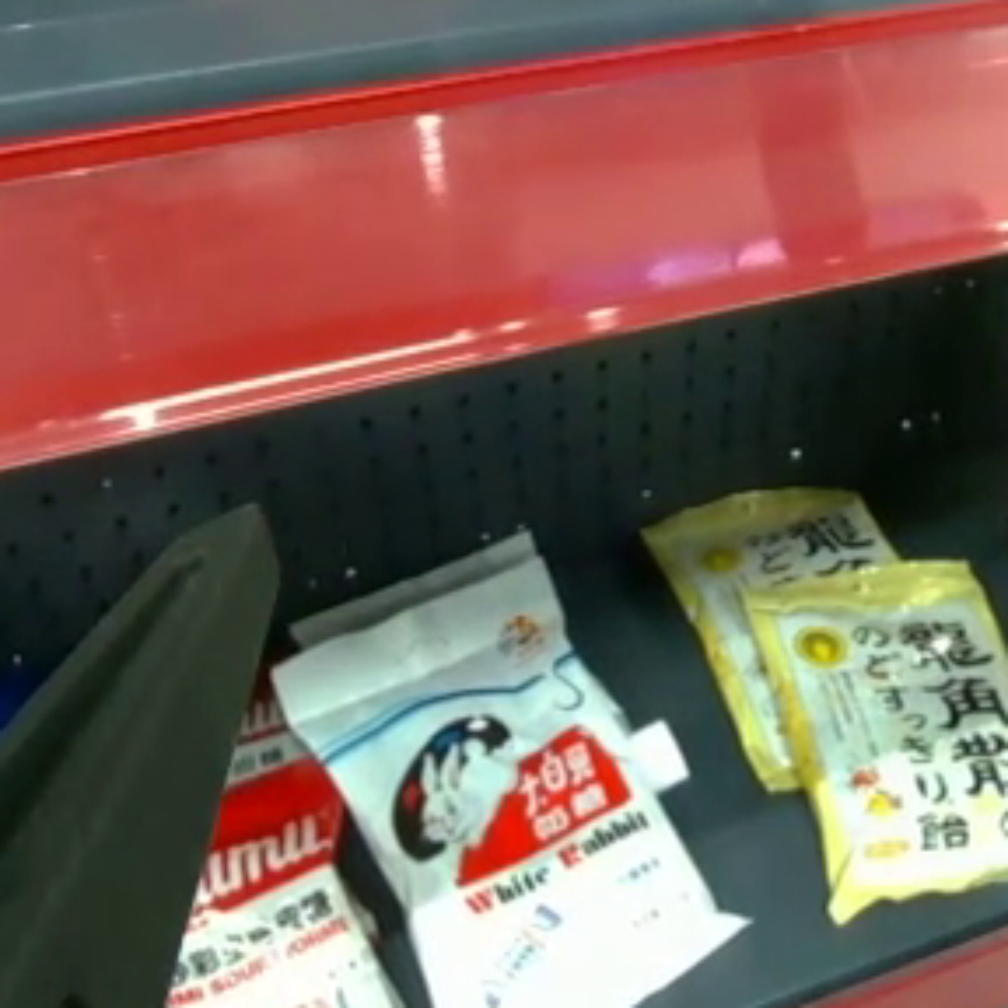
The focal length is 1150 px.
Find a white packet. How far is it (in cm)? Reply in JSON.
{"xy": [456, 719], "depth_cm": 52.3}
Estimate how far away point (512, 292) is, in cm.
17.2
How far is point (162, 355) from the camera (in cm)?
16.1
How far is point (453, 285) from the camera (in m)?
0.170
